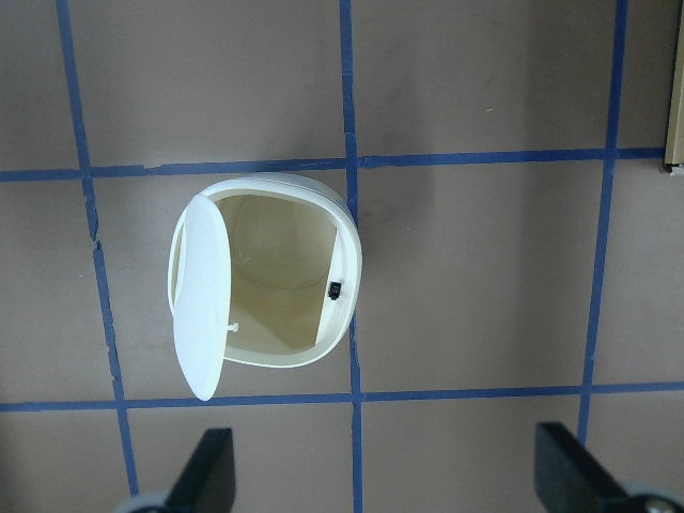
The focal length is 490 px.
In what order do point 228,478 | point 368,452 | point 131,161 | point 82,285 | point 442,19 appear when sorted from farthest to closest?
1. point 368,452
2. point 82,285
3. point 131,161
4. point 442,19
5. point 228,478

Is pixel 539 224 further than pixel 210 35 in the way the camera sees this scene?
Yes

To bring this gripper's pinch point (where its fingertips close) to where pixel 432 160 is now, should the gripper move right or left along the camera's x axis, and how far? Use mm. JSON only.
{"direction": "right", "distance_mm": 65}

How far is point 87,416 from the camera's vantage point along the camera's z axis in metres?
0.512

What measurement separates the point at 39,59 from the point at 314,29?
0.782 feet

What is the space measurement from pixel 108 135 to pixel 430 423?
41.8cm

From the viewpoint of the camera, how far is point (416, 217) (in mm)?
457

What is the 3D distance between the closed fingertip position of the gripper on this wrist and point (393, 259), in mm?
314

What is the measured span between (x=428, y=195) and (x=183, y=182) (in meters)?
0.223

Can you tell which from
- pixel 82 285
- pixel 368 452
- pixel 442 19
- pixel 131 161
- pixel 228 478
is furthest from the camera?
pixel 368 452

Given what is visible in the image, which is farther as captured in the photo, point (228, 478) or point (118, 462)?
point (118, 462)

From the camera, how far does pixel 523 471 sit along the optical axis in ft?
1.733

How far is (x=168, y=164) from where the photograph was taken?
1.461ft

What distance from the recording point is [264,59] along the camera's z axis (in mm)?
422

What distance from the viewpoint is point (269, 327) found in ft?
1.323

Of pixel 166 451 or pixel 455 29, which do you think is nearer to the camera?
pixel 455 29

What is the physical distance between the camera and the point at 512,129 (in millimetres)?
437

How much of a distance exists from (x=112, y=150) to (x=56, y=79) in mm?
74

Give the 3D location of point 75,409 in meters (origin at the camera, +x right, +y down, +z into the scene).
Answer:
(-0.283, 0.162, 0.510)

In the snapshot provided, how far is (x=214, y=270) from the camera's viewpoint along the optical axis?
255 mm

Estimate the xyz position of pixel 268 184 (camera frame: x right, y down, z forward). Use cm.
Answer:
(-5.1, -4.4, 31.6)

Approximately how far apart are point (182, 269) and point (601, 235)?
1.224ft

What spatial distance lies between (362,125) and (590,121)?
7.92 inches

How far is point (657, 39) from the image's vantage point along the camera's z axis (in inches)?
16.44

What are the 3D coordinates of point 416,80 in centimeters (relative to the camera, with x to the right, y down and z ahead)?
(5.9, -14.9, 42.7)

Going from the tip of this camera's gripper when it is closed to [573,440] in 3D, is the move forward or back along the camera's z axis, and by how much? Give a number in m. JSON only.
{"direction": "back", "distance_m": 0.028}

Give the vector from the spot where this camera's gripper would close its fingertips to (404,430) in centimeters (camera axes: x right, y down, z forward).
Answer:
(4.8, 12.4, 35.5)
